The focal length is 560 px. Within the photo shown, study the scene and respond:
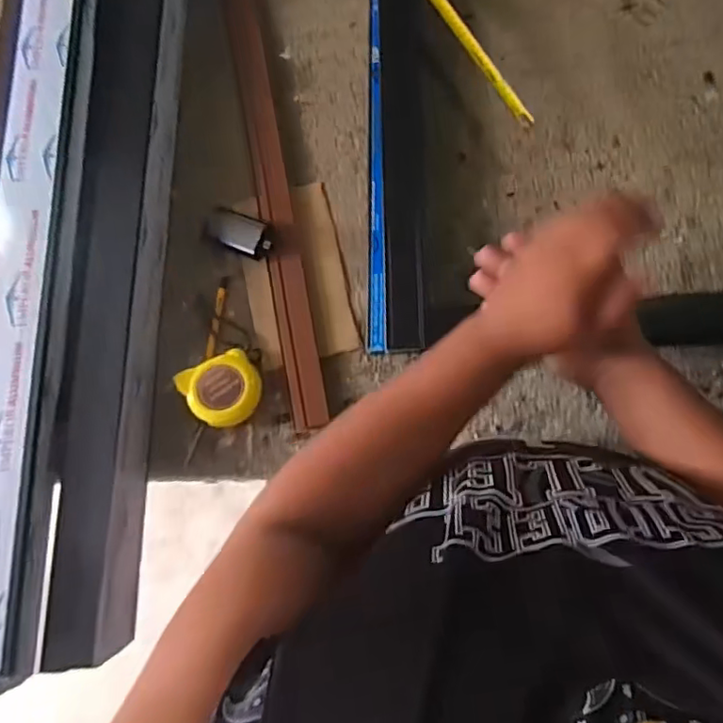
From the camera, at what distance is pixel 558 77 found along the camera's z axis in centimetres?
66.9

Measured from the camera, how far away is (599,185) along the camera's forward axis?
65.2 cm

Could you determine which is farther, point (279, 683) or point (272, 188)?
point (272, 188)

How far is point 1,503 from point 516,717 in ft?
1.758

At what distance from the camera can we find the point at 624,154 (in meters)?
0.652

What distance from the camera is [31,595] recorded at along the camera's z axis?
587mm

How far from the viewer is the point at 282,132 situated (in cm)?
70.7

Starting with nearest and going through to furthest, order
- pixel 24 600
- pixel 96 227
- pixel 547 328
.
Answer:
pixel 547 328
pixel 24 600
pixel 96 227

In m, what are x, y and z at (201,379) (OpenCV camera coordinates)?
(-0.167, 0.013, 0.642)

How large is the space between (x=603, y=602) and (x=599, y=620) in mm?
11

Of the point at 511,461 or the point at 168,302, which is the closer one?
the point at 511,461

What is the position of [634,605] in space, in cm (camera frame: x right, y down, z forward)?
(12.1, 10.4, 24.4)

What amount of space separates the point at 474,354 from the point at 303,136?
1.412 ft

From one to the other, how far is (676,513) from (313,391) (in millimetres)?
409

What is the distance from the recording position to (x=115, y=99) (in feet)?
2.143

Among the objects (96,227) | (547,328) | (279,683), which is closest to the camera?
(279,683)

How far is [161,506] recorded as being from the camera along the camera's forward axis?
1.394 m

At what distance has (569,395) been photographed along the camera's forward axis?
2.048ft

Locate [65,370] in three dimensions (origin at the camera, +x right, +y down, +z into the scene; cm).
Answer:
(-29.6, 0.2, 61.9)

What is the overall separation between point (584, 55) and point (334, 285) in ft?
1.490

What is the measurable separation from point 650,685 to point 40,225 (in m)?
0.667

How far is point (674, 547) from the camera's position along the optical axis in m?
0.275
